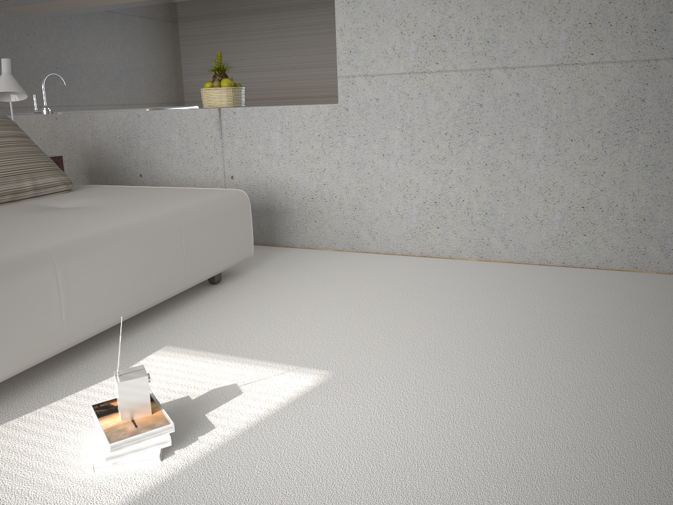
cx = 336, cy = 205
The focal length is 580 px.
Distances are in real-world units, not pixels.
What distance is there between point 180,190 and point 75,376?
5.04ft

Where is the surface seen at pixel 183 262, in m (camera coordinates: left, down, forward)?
(0.78, 0.29, 2.96)

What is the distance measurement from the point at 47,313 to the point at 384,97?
2.36 meters

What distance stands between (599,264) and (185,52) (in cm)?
740

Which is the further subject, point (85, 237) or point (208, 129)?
point (208, 129)

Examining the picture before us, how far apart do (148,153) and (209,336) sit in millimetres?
2362

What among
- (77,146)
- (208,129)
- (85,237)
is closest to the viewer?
(85,237)

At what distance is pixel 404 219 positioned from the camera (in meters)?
3.85

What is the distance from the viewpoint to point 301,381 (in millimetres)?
2182

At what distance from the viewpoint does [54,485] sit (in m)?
1.63

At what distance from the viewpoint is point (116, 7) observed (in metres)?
5.40

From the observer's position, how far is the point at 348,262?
149 inches

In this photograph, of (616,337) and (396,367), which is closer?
(396,367)

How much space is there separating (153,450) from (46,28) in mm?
6497

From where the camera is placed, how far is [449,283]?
10.7 ft

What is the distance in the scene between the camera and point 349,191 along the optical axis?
13.0 feet

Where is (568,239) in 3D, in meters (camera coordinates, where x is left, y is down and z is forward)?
(-1.38, 0.20, 3.47)

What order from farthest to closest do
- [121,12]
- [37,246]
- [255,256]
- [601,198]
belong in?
[121,12] → [255,256] → [601,198] → [37,246]

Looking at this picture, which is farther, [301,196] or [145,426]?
[301,196]

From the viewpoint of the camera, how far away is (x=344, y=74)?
3829 millimetres

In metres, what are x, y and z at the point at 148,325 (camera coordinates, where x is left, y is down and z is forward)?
(0.91, 0.58, 2.80)

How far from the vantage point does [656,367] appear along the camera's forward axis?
86.2 inches

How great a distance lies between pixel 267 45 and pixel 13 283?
22.8 feet
